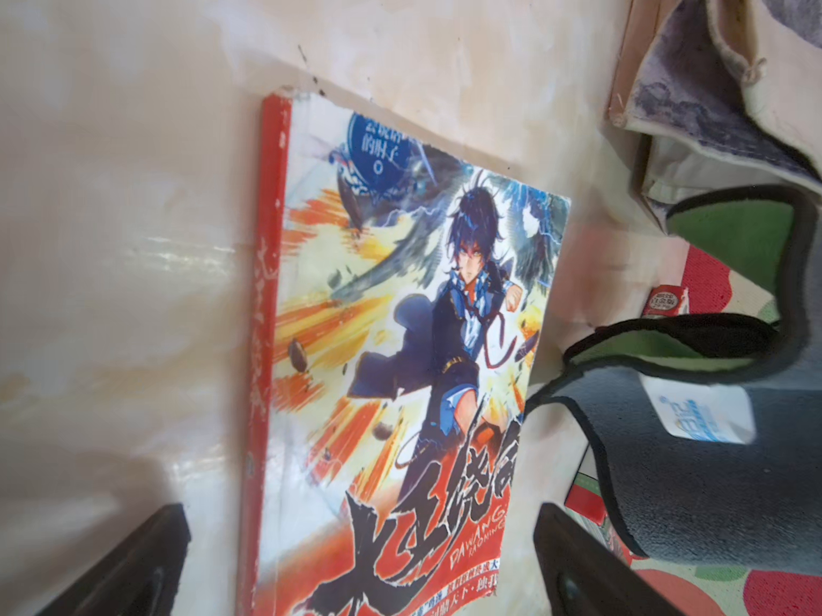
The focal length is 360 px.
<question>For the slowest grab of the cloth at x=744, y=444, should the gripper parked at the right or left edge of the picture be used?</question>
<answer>left</answer>
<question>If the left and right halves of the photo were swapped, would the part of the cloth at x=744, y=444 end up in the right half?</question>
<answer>no</answer>
